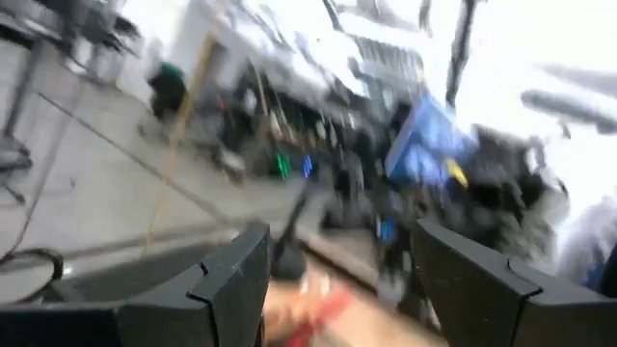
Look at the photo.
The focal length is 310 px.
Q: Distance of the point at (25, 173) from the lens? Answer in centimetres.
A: 213.2 centimetres.
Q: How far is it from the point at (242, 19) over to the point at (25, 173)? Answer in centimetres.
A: 344.8 centimetres.
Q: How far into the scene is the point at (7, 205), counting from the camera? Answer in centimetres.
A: 175.9 centimetres.
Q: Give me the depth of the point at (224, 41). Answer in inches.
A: 181.6 inches.
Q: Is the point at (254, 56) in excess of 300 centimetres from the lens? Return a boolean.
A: True
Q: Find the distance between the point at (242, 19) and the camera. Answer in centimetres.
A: 453.6 centimetres.
